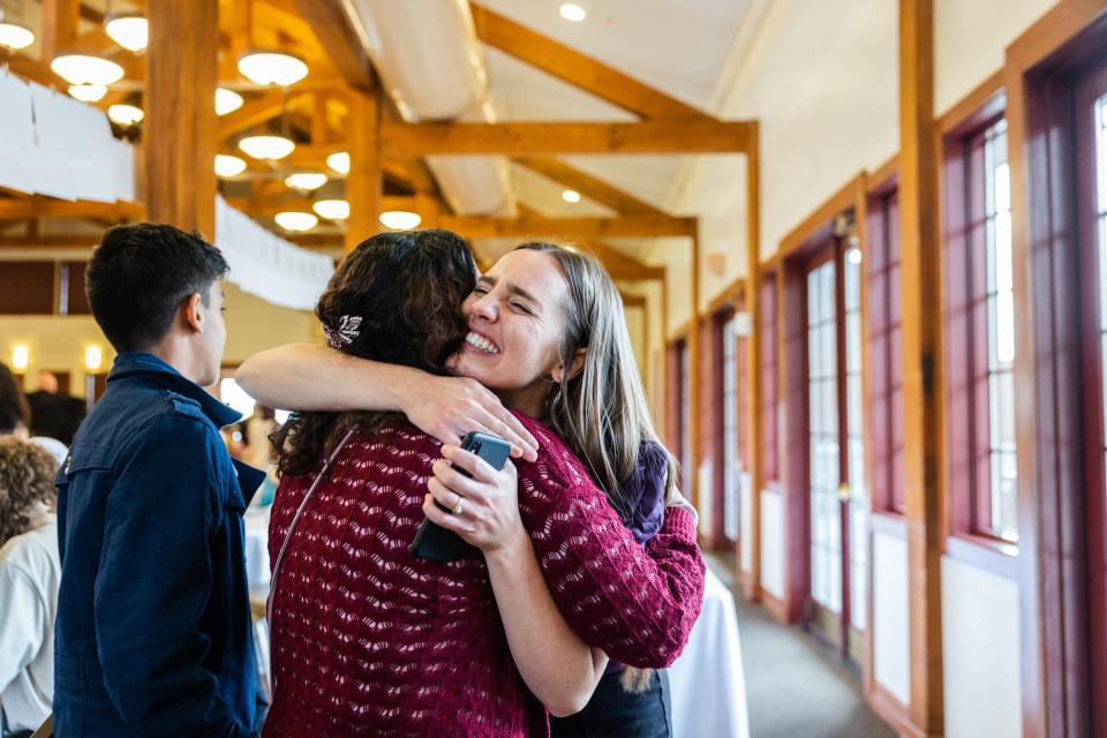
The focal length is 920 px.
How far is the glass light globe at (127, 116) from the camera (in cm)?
562.9
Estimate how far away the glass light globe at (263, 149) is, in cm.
633.8
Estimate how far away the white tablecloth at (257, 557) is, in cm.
410.9
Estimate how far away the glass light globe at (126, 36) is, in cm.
476.2
